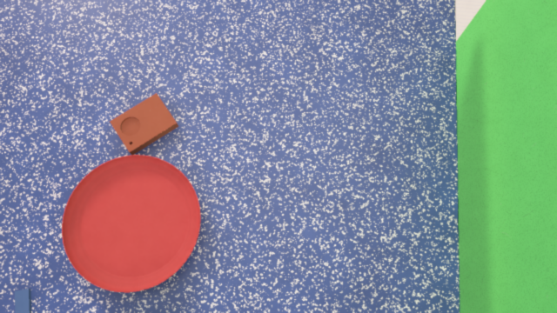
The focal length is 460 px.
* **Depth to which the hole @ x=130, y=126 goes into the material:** 0.4 centimetres
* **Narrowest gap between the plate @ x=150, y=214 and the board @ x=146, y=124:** 0.8 centimetres
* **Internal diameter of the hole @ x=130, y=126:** 2.8 centimetres
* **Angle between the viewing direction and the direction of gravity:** 17 degrees
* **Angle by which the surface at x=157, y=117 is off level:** 0 degrees
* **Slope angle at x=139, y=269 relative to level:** 0 degrees
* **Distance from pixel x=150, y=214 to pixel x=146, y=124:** 12.6 centimetres
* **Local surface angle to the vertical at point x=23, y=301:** 89 degrees
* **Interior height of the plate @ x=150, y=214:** 1.6 centimetres
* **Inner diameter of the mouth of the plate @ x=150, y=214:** 17.8 centimetres
